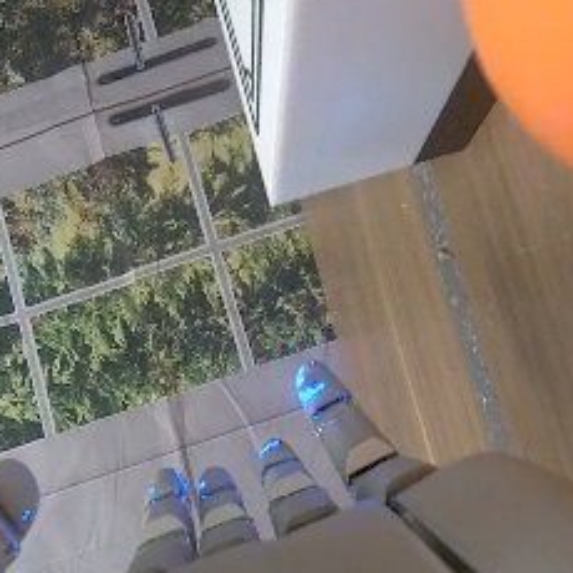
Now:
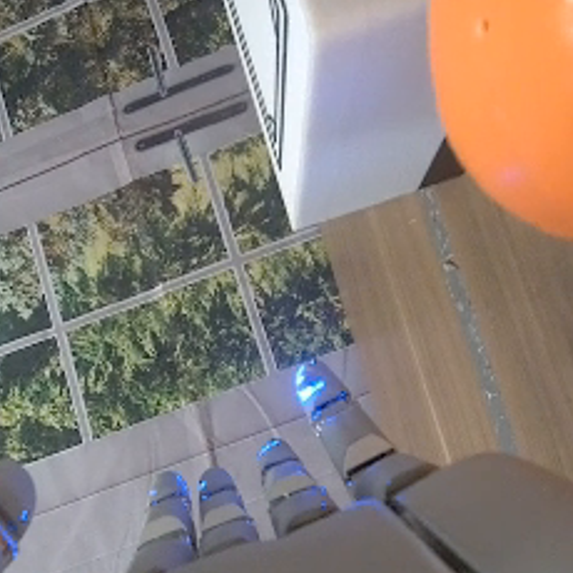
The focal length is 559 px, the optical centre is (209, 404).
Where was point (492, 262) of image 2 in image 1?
[494, 250]
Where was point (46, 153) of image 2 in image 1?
[12, 124]
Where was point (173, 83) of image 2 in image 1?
[151, 55]
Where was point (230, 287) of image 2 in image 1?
[206, 275]
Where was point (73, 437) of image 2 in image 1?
[35, 430]
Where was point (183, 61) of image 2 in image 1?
[162, 32]
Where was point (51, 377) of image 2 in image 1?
[12, 365]
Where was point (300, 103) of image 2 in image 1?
[279, 38]
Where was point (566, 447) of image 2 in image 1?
out of view
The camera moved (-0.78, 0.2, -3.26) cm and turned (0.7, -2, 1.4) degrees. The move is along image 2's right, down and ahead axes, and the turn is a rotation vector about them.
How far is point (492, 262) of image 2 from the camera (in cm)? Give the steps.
Match in image 1: (494, 250)
Lens distortion: small, but non-square pixels can throw off triangulation
Depth by eye ~ 24.6 cm
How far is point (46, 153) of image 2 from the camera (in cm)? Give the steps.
Match in image 1: (12, 124)
Lens distortion: small, but non-square pixels can throw off triangulation
Depth by eye ~ 60.1 cm
